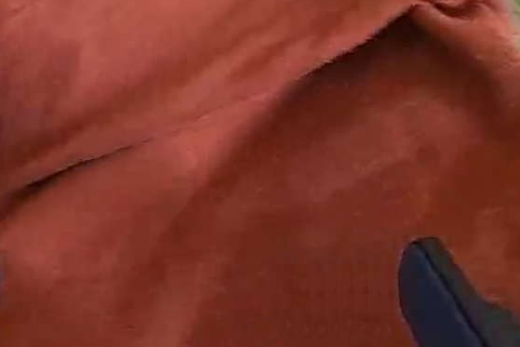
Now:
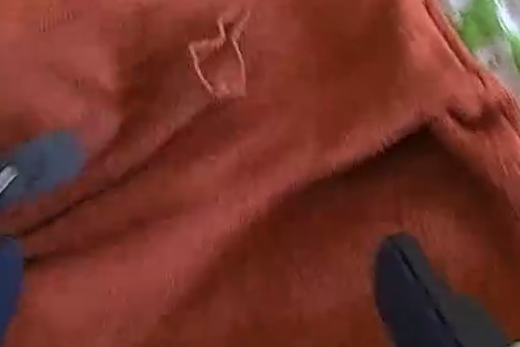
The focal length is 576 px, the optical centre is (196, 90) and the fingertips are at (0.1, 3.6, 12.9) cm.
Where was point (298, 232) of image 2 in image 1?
[295, 126]
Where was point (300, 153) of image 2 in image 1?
[294, 53]
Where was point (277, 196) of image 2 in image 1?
[274, 95]
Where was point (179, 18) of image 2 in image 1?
out of view
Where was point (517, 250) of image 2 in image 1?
[504, 124]
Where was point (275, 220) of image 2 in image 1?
[274, 118]
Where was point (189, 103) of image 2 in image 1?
[189, 25]
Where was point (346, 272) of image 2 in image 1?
[344, 158]
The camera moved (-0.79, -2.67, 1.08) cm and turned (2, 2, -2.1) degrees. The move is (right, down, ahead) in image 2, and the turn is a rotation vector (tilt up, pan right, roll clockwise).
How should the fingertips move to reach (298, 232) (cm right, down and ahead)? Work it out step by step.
Same point in image 1: (295, 126)
Lens distortion: small
With the camera's turn undone = (295, 126) rotated by (-2, -2, 2.1) degrees = (273, 149)
Parallax in y = 149 - 232 = -83 px
Pixels from centre = 149 - 90 = 59 px
Depth = (focal length * move down - pixels from centre * move ahead) / parallax = (576 * (-2.67) - 59 * 1.08) / (-83) = (-1537.92 - 63.72) / (-83) = -1601.64 / (-83) = 19.3 cm
Right of the camera: about 3.5 cm
Down from the camera: about 4.9 cm
From the fingertips = (right, down, depth) - fingertips = (3.5, 4.9, 19.3) - (0.1, 3.6, 12.9) = (3.4, 1.3, 6.4) cm
Between the fingers? no
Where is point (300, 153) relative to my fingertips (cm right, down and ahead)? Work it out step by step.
Same point in image 1: (294, 53)
Lens distortion: small
With the camera's turn undone = (294, 53) rotated by (-2, -2, 2.1) degrees = (274, 77)
Parallax in y = 77 - 153 = -76 px
Pixels from centre = 77 - 90 = -13 px
Depth = (focal length * move down - pixels from centre * move ahead) / parallax = (576 * (-2.67) - (-13) * 1.08) / (-76) = (-1537.92 - (-14.04)) / (-76) = -1523.88 / (-76) = 20.1 cm
Right of the camera = (x - centre x) * depth / focal length = (300 - 196) * 20.1 / 576 = 3.6 cm
Down from the camera = (y - centre y) * depth / focal length = (153 - 90) * 20.1 / 576 = 2.2 cm
From the fingertips = (right, down, depth) - fingertips = (3.6, 2.2, 20.1) - (0.1, 3.6, 12.9) = (3.5, -1.4, 7.2) cm
Between the fingers? no
